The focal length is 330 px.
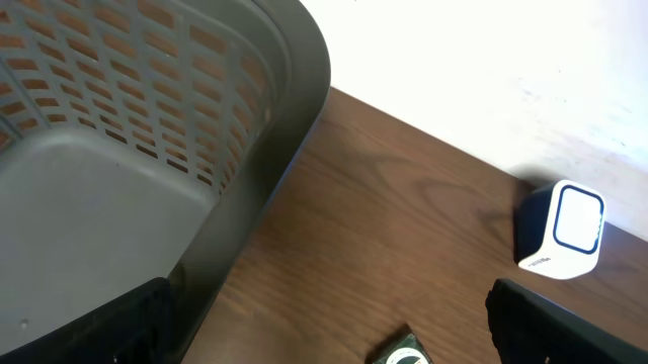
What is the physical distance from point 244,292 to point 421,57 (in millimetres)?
366

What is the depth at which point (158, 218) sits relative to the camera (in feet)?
1.20

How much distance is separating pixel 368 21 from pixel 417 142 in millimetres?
200

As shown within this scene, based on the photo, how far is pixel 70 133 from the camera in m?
0.37

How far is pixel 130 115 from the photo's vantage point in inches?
11.98

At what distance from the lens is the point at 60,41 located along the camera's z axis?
24.3 cm

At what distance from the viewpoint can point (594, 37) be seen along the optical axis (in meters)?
0.34

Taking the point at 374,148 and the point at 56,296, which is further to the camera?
the point at 374,148

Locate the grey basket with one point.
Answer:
[253, 152]

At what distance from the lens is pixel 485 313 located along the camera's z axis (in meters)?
0.43

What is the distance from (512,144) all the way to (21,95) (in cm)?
59.7

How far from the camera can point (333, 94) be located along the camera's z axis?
1.707ft

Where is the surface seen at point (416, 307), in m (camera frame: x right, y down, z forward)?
(0.113, 0.158, 0.412)

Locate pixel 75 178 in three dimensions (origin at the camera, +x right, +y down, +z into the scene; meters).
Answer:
(-0.276, -0.005, 0.358)

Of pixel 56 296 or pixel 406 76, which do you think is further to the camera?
pixel 406 76

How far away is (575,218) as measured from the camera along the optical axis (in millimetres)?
441

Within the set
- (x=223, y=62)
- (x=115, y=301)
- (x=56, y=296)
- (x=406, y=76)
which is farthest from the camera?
(x=406, y=76)

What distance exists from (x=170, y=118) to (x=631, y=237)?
2.395ft
